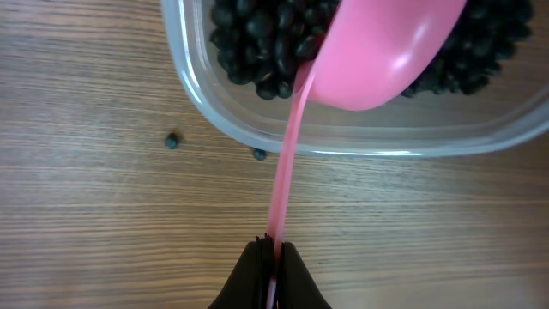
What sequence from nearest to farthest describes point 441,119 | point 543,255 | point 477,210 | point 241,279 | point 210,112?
point 241,279 → point 210,112 → point 441,119 → point 477,210 → point 543,255

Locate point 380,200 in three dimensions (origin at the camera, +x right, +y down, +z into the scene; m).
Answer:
(0.094, 0.040, 0.241)

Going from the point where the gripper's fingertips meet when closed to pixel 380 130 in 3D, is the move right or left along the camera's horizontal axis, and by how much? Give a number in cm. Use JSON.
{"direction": "right", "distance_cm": 7.7}

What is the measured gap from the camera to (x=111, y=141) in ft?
0.583

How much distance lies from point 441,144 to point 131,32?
22.1 centimetres

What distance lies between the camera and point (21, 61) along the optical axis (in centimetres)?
14.5

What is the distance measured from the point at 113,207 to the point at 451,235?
0.318 m

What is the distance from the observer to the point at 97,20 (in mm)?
138

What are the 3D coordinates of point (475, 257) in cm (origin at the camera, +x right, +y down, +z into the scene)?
(23.6, 12.0, 31.8)

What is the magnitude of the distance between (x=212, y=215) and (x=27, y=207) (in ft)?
0.433

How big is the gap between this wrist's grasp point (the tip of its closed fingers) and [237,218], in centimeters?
14.1

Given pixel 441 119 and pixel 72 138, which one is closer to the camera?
pixel 72 138

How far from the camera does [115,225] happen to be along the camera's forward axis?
0.723 ft

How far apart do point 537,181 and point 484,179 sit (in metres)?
0.057

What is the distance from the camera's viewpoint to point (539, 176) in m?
0.248

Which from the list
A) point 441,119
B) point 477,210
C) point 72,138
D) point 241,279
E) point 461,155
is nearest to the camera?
point 241,279

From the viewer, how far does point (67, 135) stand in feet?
0.563

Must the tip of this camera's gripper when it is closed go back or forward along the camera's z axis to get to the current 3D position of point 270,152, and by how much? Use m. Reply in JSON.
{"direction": "forward", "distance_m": 0.102}

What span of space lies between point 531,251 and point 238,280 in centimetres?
41.6

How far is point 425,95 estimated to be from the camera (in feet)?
0.609

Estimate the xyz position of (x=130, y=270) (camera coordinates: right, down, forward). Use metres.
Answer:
(-0.130, 0.108, 0.256)

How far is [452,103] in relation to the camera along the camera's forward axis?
192 millimetres

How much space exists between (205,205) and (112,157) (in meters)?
0.075

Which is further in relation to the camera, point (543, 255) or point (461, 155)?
point (543, 255)

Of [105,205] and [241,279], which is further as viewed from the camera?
[105,205]

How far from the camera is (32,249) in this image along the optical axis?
224mm

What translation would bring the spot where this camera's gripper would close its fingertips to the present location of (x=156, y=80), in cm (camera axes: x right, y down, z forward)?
(-6.6, -7.7, 6.4)
